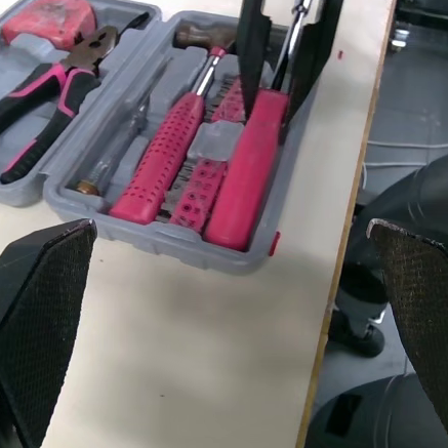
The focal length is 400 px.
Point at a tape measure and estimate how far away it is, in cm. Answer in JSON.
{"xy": [51, 19], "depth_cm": 30.4}
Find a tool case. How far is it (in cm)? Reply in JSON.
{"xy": [165, 238], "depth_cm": 18.9}
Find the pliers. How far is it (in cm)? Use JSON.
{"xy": [25, 102], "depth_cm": 25.7}
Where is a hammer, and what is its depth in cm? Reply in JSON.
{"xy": [169, 146], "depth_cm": 22.8}
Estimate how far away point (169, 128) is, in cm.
23.7
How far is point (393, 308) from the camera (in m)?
0.094
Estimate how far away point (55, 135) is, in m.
0.238
